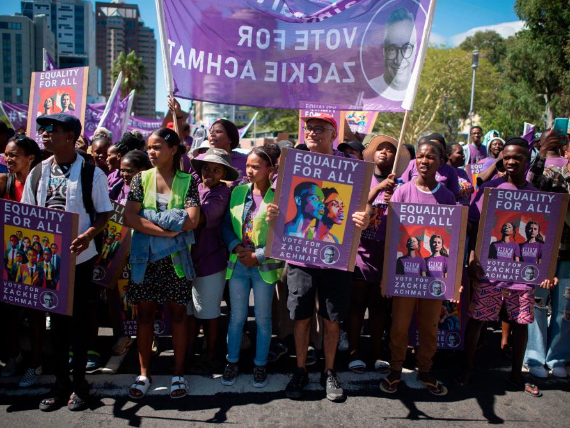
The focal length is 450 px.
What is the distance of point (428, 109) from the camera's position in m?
40.6

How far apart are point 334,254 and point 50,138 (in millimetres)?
2421

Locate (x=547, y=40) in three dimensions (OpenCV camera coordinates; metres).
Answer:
(13.77, -9.12, 24.04)

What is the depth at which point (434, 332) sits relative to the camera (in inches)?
158

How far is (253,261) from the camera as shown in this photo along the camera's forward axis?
12.8ft

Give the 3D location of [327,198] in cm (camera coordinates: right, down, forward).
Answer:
(34, -13, 371)

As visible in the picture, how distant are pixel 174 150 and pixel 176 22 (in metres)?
1.47

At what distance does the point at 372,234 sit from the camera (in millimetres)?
4358

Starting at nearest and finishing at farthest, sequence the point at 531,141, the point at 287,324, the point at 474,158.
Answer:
the point at 287,324
the point at 531,141
the point at 474,158

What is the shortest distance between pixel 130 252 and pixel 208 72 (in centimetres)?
194

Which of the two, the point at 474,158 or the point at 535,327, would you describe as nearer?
the point at 535,327

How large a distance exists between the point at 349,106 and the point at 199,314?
2.39 metres

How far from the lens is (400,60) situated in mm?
4217

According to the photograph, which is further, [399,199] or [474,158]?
[474,158]

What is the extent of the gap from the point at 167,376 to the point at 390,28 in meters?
3.82

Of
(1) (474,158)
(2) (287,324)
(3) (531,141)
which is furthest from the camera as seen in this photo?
(1) (474,158)

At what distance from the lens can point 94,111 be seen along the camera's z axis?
11539mm

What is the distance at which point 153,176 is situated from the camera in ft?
12.4

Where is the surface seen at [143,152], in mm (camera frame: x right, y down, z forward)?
(-1508, -652, 4812)

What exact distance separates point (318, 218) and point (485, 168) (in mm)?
4212

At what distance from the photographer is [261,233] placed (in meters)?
3.97

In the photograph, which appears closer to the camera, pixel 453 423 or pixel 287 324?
pixel 453 423

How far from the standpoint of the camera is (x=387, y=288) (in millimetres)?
3890
